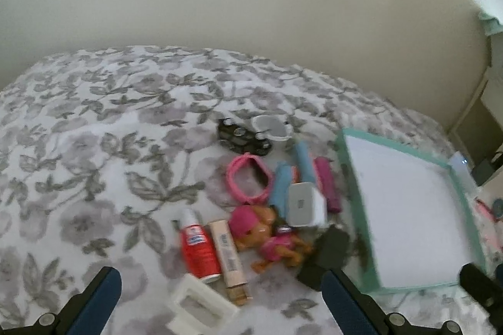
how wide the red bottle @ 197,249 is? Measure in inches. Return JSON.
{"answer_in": 1.2}
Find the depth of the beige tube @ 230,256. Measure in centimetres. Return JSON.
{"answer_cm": 20.1}
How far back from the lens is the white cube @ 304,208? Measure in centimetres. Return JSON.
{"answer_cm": 20.8}
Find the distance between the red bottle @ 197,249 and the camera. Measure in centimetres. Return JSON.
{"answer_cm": 20.4}
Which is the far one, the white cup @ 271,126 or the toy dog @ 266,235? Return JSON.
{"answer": "white cup"}
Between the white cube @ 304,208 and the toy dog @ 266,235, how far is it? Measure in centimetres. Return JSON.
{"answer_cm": 4.4}
